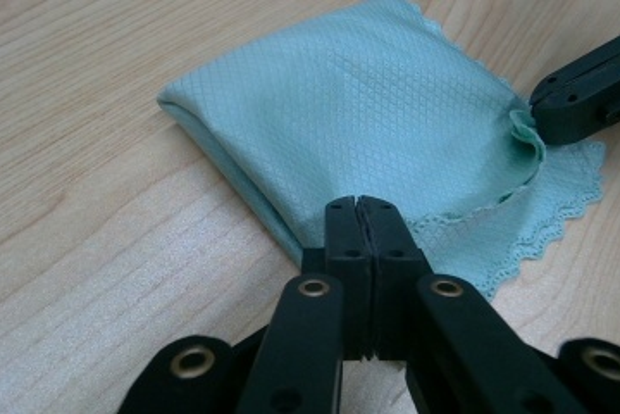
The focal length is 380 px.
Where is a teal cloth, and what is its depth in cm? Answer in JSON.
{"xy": [347, 107], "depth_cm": 12.0}
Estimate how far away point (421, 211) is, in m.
0.114
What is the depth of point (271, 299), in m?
0.111
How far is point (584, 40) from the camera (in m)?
0.198
